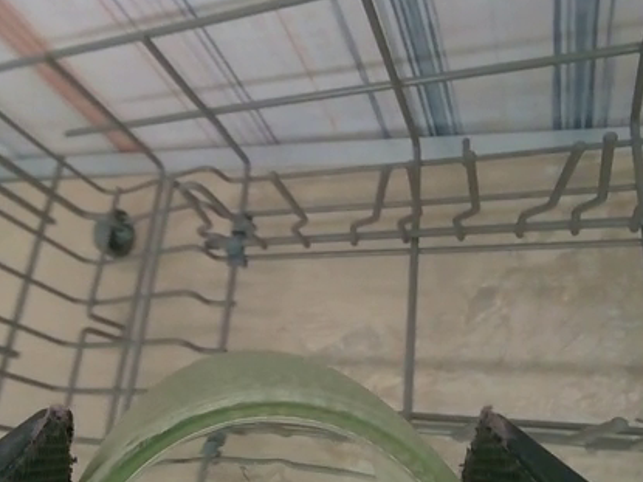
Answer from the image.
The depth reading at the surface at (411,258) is 37.5 cm.
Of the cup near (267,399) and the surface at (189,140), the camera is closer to the cup near (267,399).
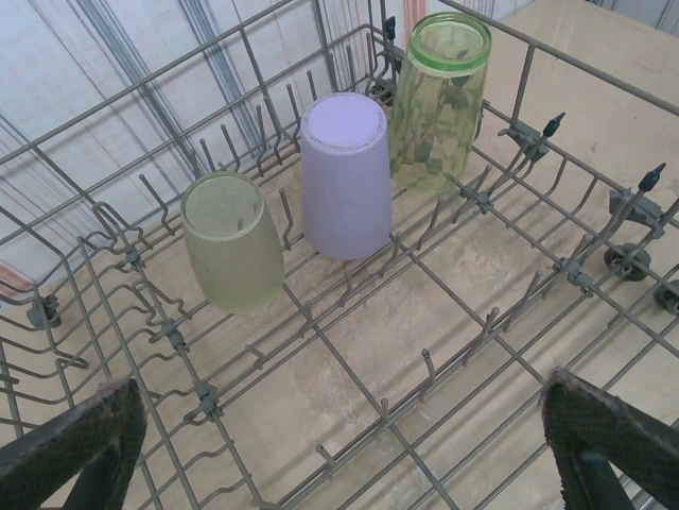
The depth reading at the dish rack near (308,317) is 35.7 cm.
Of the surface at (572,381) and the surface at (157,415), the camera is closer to the surface at (572,381).
